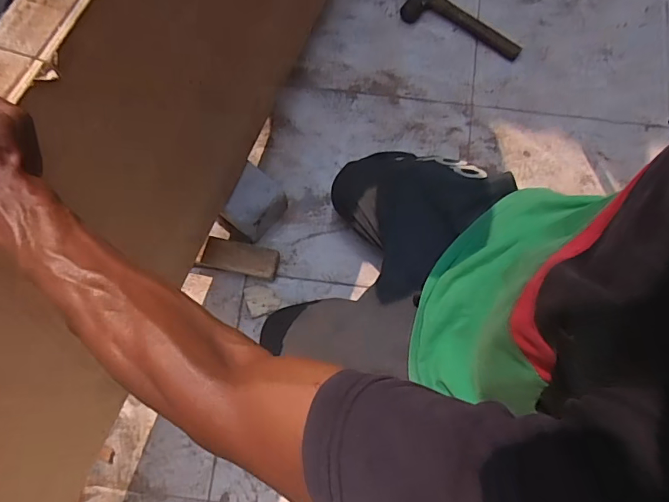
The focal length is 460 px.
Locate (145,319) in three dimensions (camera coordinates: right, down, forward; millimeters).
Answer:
(-118, 43, 290)

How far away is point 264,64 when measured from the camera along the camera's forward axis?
37.41 inches

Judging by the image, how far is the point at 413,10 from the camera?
38.68 inches

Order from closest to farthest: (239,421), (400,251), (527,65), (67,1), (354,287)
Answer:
(239,421) < (67,1) < (400,251) < (354,287) < (527,65)

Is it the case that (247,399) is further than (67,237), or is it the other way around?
(67,237)

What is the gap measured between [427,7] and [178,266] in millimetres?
739

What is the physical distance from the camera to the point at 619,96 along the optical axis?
95.9cm

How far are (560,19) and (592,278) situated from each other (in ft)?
3.138

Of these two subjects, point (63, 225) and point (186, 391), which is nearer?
point (186, 391)

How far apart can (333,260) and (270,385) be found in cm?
63.6

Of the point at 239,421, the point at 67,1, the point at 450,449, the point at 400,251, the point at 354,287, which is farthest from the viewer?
the point at 354,287

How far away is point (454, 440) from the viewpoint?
19.7cm

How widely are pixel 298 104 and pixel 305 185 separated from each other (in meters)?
0.164

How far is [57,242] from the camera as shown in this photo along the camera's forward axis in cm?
32.1

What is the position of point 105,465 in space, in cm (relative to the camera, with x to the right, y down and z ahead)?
(-40.1, 37.7, 81.3)

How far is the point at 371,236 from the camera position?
2.572 ft

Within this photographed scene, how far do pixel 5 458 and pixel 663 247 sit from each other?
0.640 metres

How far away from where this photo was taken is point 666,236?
0.215m

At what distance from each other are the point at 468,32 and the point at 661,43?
1.347 ft

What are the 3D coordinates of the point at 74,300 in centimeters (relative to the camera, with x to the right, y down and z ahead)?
(-17.3, 3.3, 30.8)

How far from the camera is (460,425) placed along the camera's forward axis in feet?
0.668

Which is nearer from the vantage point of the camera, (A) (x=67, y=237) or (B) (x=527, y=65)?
(A) (x=67, y=237)

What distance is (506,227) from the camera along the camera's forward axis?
575 millimetres
